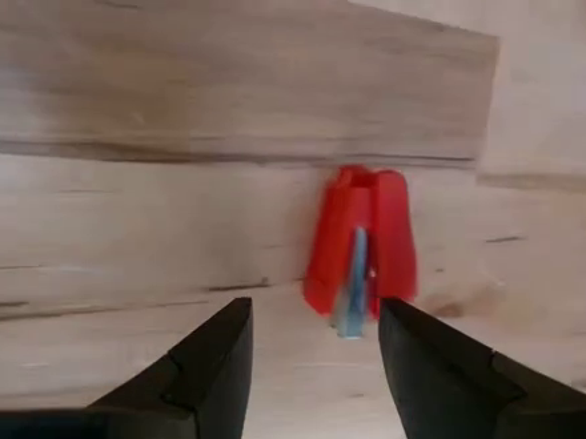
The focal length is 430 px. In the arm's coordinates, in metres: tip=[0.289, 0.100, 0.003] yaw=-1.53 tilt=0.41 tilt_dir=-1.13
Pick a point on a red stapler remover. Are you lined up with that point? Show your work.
Red stapler remover: at (360, 260)
Spot straight below the gripper: (310, 303)
Gap right in the image ≈ 0.011 m
Gap up in the image ≈ 0.013 m
Image right, in the arm's axes = (cos(yaw), sin(yaw)) = (cos(-1.53), sin(-1.53)) = (0.041, -0.999)
Image up, in the arm's axes = (-sin(yaw), cos(yaw)) = (0.999, 0.041)
Move = gap right * image right + gap up * image up = 0.011 * (0.041, -0.999) + 0.013 * (0.999, 0.041) = (0.013, -0.010) m
Goal = tip + move = (0.289, 0.100) + (0.013, -0.010) = (0.302, 0.090) m
Distance to move = sqrt(0.013^2 + (-0.010)^2) = 0.016 m
Lined up (within 0.02 m)? 0.016 < 0.02, so yes
